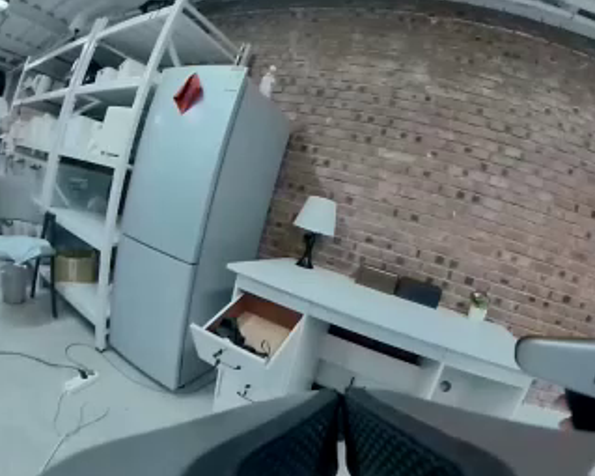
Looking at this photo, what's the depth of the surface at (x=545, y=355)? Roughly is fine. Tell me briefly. 0.1 metres, roughly.
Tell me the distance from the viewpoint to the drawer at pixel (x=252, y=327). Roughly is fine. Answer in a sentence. It's 1.2 metres away.
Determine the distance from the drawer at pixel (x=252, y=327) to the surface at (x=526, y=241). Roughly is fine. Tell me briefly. Straight line: 1.4 metres.
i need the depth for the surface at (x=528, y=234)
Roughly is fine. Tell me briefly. 1.2 metres or so.
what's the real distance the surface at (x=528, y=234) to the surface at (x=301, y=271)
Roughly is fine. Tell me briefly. Close to 1.2 metres.
